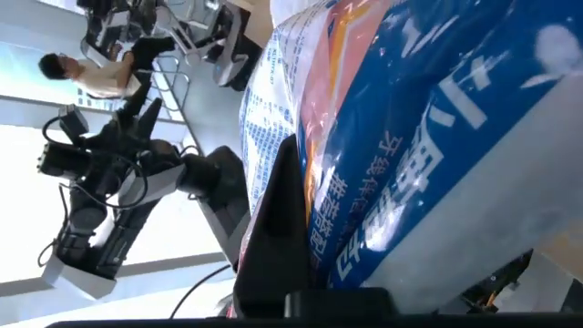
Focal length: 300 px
the surface at column 361, row 235 camera range: 68 mm
the surface at column 171, row 150 depth: 580 mm
deeper object, the surface at column 220, row 66 vs the surface at column 535, row 290: the surface at column 220, row 66
nearer to lens (the surface at column 297, row 148 / the surface at column 315, row 212): the surface at column 315, row 212
the surface at column 171, row 150–the surface at column 361, row 235 distance: 570 mm
the surface at column 225, row 111 depth from viewpoint: 2585 mm
